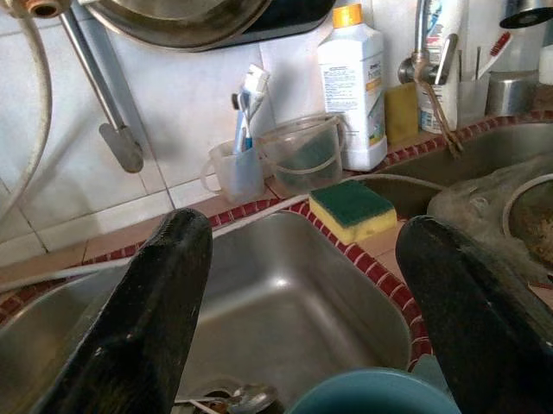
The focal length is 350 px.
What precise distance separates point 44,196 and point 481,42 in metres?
0.756

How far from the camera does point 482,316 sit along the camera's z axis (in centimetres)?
6.5

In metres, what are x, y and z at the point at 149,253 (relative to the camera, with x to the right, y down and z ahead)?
(-0.029, 0.011, 0.075)

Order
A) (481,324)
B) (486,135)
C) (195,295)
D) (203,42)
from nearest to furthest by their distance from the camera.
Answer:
(481,324) < (195,295) < (203,42) < (486,135)

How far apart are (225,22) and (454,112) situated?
0.403 metres

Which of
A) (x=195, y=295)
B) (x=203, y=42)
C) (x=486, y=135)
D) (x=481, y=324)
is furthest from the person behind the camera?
(x=486, y=135)

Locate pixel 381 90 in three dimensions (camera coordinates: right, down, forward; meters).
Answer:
(0.144, -0.163, 0.498)

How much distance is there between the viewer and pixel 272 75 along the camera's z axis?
0.515m

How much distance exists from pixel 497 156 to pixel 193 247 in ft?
2.254

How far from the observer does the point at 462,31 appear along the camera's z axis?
0.602 meters

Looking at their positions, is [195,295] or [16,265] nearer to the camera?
[195,295]

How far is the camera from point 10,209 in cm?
44.8

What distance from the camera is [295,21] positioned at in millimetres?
463

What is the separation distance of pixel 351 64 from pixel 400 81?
0.182m

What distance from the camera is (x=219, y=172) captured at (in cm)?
49.4

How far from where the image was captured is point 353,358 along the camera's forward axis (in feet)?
1.359

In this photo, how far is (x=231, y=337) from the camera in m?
0.498

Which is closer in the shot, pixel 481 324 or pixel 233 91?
pixel 481 324

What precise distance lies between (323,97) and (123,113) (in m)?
0.298

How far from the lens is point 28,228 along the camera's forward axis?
47.3 cm

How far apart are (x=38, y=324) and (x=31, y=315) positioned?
1.4 cm

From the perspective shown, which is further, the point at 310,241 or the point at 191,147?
the point at 191,147

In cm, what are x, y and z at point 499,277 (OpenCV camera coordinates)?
(4.3, 1.4, 6.7)
